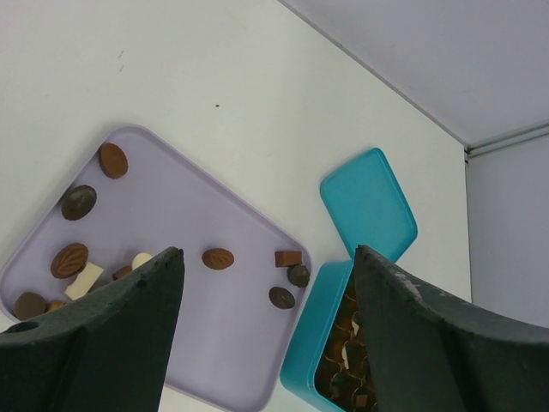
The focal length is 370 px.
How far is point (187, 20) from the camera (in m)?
0.482
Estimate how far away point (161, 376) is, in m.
0.118
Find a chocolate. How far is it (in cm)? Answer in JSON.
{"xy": [81, 196], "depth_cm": 34.2}
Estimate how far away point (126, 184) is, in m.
0.389
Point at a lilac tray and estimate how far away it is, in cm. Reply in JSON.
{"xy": [164, 208], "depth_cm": 41.0}
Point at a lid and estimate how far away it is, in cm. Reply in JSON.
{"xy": [361, 192], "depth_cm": 62.1}
